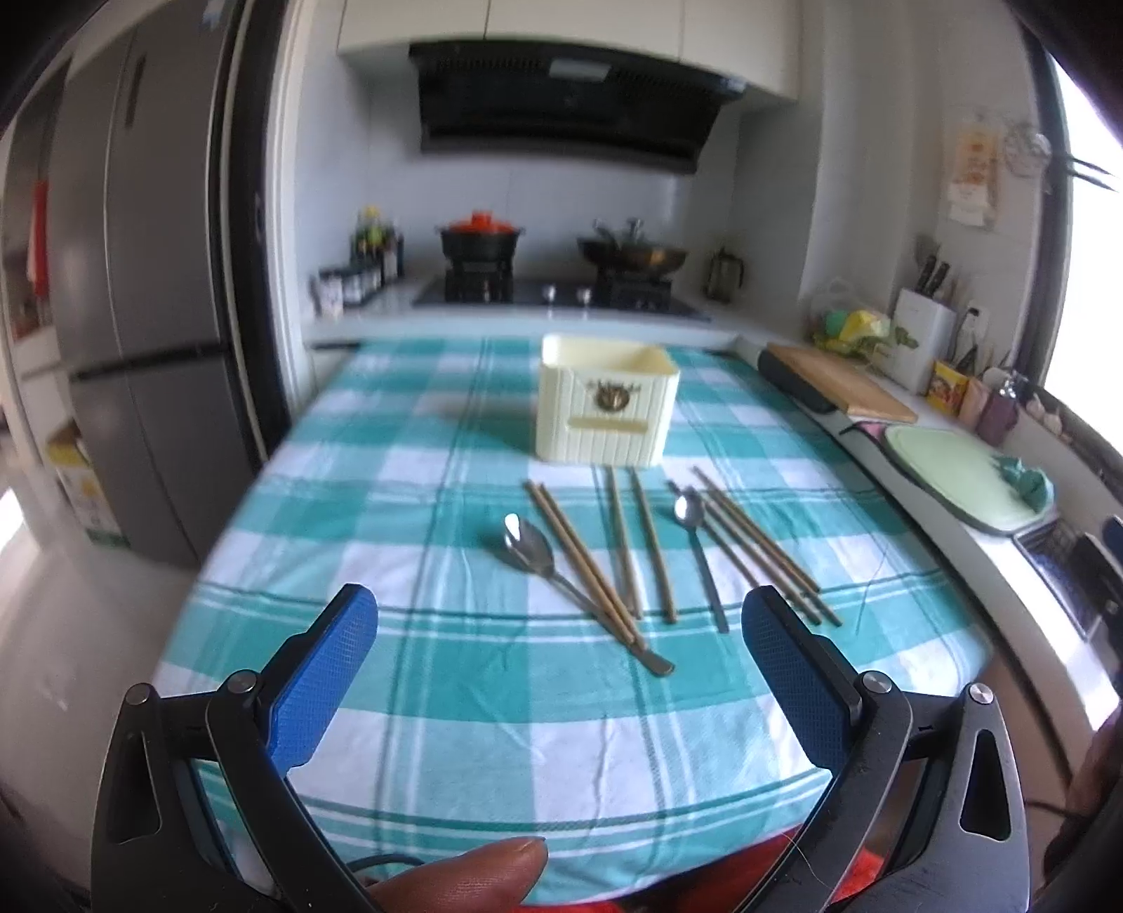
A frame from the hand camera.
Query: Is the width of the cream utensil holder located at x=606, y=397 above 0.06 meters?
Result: Yep.
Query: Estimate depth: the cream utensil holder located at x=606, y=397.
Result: 48.1 centimeters.
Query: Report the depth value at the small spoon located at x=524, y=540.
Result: 39.0 centimeters.
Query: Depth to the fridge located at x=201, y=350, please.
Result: 73.7 centimeters.
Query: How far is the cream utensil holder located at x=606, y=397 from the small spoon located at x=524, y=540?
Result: 19.0 centimeters.
